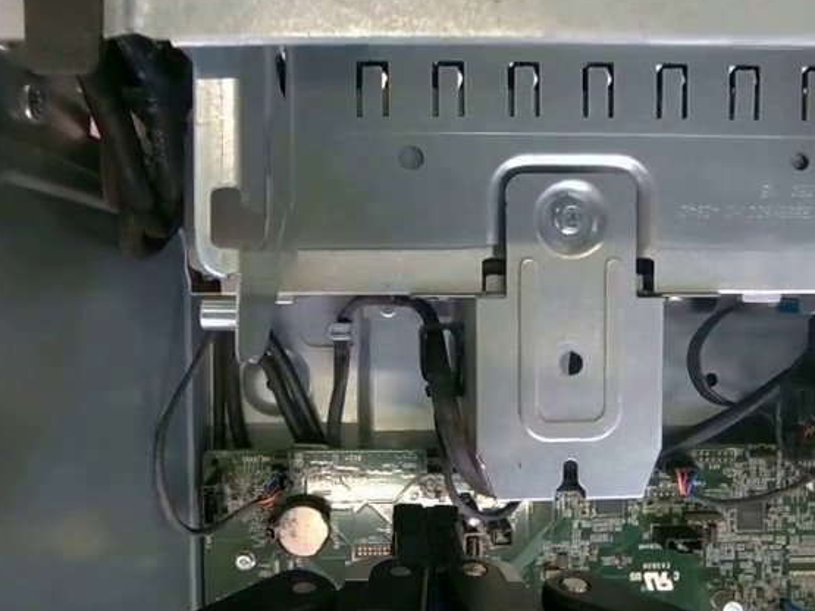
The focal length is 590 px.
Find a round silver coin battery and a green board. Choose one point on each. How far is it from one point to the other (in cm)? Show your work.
Round silver coin battery: at (306, 528), depth: about 22.4 cm
Green board: at (745, 533), depth: about 23.4 cm
Offset across the image: about 17.7 cm
Depth offset = 23.4 - 22.4 = 1.0 cm
Distance = sqrt(offset across the image^2 + depth offset^2) = sqrt(17.7^2 + 1.0^2) = 17.7 cm
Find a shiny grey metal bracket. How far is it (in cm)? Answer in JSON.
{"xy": [569, 370], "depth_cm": 14.8}
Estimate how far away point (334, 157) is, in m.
0.14
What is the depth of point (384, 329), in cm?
24.2
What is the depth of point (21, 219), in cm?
11.5
